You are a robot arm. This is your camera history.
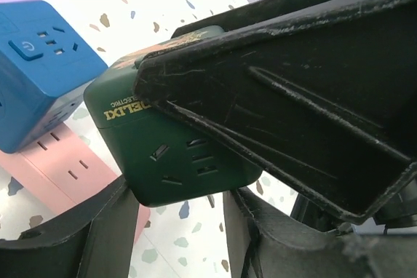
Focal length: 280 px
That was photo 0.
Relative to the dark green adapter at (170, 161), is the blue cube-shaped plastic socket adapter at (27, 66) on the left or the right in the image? left
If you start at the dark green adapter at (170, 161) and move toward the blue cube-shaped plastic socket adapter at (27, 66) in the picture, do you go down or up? up
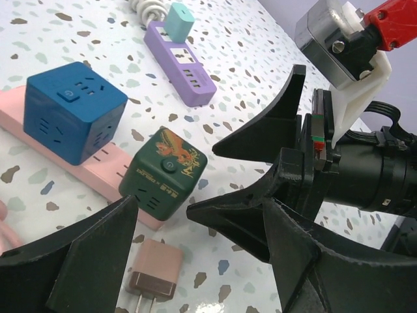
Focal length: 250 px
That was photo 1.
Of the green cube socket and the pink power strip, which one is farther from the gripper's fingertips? pink power strip
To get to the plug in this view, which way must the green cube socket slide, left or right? left
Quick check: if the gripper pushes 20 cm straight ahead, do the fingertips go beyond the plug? yep
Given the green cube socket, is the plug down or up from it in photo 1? up
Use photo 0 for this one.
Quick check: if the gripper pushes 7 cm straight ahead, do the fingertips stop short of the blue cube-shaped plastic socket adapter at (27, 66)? nope
